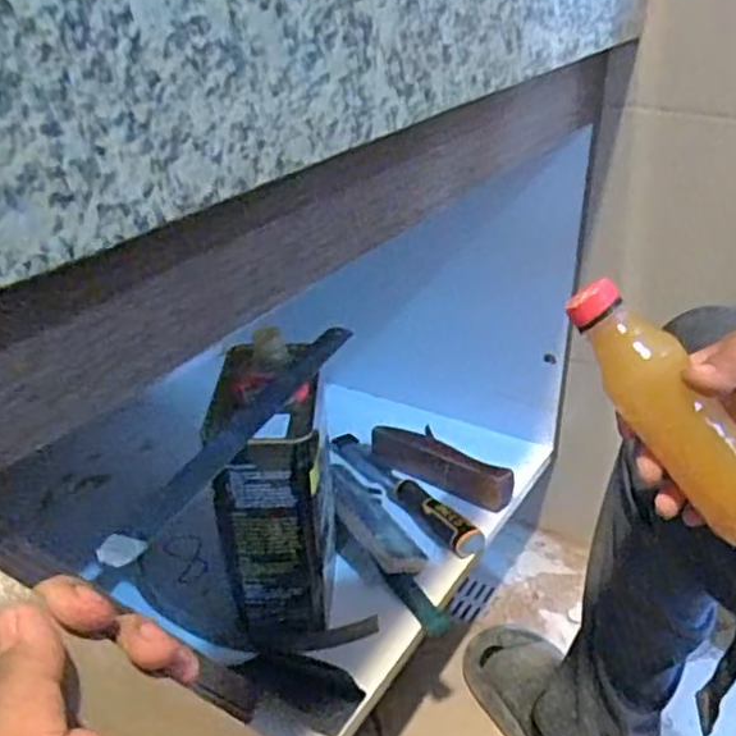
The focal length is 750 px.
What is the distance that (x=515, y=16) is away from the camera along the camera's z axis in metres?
0.509

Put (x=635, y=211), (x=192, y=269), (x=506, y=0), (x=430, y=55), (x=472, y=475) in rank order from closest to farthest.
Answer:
(x=192, y=269) → (x=430, y=55) → (x=506, y=0) → (x=635, y=211) → (x=472, y=475)

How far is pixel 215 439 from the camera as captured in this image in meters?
0.601

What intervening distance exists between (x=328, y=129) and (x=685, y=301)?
551 mm

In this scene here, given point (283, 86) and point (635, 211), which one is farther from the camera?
point (635, 211)

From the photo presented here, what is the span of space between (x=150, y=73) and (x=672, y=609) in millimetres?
569

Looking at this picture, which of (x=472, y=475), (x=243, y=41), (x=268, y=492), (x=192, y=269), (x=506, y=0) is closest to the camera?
(x=243, y=41)

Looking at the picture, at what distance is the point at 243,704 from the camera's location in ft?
2.047

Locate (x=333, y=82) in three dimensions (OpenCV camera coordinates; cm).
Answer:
(-1.3, -12.7, 36.6)

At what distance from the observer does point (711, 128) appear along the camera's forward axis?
747 mm

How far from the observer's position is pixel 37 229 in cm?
25.6

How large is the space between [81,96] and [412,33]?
0.686 feet

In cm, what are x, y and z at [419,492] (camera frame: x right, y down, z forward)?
(6.6, 15.7, 91.3)

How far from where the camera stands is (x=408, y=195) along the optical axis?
20.18 inches

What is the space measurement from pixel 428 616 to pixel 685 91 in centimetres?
57.4

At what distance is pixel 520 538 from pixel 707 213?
20.47 inches

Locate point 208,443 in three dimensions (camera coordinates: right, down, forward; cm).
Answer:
(-12.1, 6.3, 59.9)

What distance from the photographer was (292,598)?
682 mm

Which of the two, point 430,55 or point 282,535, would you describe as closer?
point 430,55

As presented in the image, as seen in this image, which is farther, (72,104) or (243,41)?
(243,41)

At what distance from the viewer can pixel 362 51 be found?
38.0 centimetres

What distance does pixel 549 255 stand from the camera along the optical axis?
3.251 ft

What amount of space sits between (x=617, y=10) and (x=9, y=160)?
58.8 centimetres
